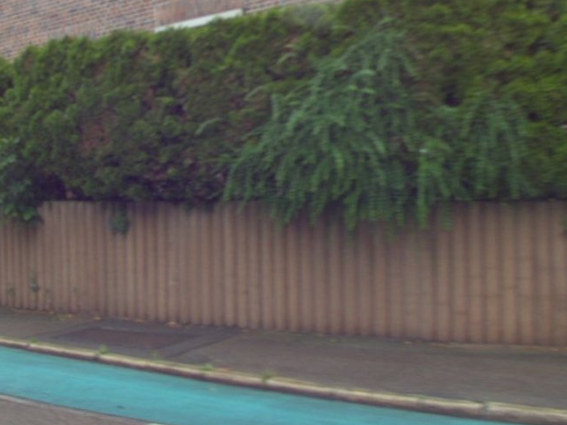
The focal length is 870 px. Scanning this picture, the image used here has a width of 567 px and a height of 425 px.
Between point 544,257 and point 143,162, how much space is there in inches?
188

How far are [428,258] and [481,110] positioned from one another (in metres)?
1.74

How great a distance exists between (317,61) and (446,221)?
89.6 inches

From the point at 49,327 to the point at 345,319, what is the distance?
4317 millimetres

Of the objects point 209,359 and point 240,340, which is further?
point 240,340

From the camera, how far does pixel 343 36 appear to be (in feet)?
32.8

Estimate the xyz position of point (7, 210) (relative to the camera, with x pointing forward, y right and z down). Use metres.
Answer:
(12.65, -4.12, -0.02)

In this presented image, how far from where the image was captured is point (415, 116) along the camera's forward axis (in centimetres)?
977

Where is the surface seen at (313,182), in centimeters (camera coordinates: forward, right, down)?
(1005, 31, -33)

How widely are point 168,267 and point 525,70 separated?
4.97 metres

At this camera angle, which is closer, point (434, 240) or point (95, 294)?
point (434, 240)

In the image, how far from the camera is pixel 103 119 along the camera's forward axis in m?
11.1

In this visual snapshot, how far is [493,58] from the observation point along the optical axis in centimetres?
969

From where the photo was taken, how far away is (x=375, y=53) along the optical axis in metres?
9.82

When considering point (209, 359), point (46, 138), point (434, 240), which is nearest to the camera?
point (209, 359)

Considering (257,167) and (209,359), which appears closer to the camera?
(209,359)

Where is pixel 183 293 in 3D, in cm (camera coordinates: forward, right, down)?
(1147, -134, 104)

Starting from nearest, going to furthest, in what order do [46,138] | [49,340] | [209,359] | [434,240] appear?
[209,359] < [434,240] < [49,340] < [46,138]

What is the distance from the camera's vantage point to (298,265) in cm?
1079

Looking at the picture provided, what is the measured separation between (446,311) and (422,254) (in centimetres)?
67

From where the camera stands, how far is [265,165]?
404 inches

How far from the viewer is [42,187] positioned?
41.3ft

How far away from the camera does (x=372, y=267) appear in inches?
413
